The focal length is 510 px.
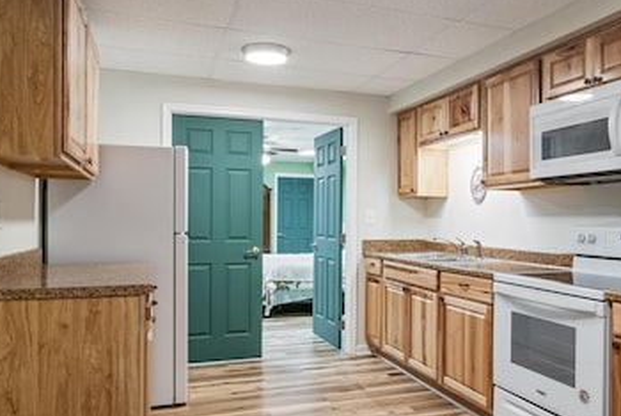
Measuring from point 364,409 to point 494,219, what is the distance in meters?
1.75

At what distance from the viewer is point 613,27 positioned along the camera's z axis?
249 centimetres

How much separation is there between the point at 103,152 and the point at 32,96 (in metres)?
1.35

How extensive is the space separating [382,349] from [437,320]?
1003 mm

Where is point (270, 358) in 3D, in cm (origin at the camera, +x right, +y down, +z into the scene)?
(-34, 133, 448)

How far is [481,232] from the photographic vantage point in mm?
4019

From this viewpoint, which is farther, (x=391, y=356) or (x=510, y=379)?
(x=391, y=356)

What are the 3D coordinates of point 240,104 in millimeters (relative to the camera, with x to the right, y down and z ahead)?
(-580, -874, 4416)

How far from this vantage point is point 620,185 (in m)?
2.78

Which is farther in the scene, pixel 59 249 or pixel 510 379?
pixel 59 249

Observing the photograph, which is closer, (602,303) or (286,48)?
(602,303)

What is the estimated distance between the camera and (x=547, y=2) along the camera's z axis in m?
2.68

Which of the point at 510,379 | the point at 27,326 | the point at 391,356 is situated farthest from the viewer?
the point at 391,356

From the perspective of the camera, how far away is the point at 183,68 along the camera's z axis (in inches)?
159

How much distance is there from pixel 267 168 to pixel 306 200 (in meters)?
0.96

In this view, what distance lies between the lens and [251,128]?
178 inches

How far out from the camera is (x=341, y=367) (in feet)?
13.7

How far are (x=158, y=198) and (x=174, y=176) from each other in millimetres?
171

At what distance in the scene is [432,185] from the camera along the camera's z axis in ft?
14.6

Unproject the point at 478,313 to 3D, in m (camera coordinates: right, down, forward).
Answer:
(1.01, 0.64, 2.98)

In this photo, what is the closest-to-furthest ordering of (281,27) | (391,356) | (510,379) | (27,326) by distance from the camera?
1. (27,326)
2. (510,379)
3. (281,27)
4. (391,356)

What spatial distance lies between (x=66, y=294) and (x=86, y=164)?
0.97 metres

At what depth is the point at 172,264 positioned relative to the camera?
3.35 meters
